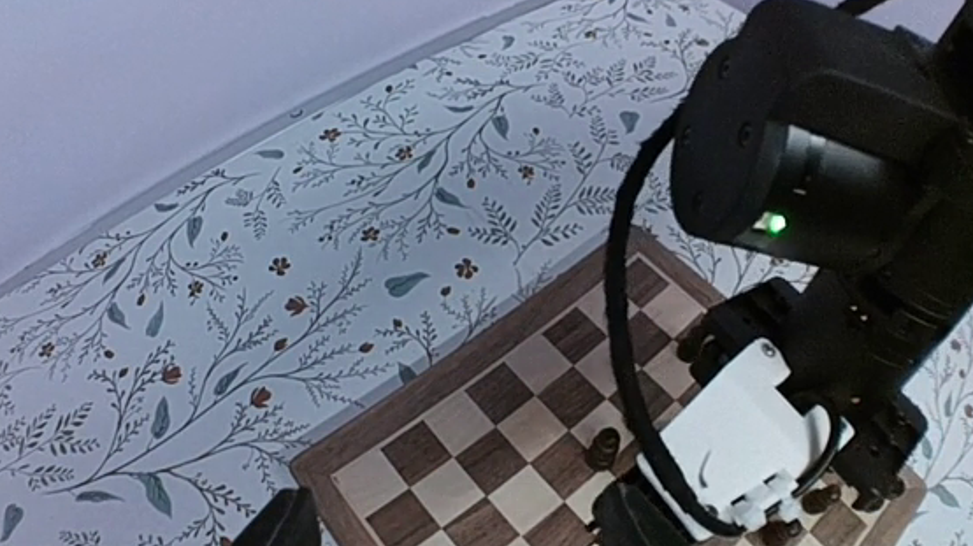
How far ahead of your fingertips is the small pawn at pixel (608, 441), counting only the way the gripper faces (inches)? 6.3
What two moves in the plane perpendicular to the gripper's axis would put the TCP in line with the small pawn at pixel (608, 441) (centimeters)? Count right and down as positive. +8.2, +15.7
